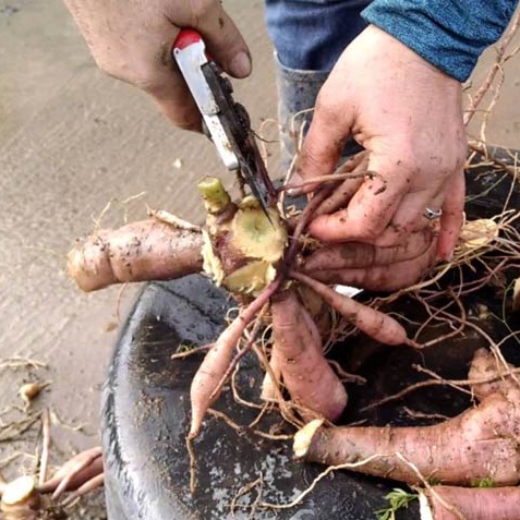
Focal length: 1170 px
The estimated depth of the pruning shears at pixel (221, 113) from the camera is 77.2 centimetres.
